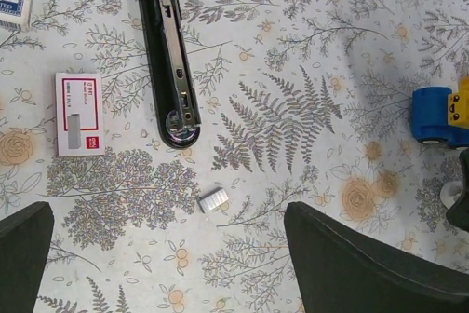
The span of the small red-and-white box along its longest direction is 2.6 in.
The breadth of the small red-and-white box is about 1.4 in.
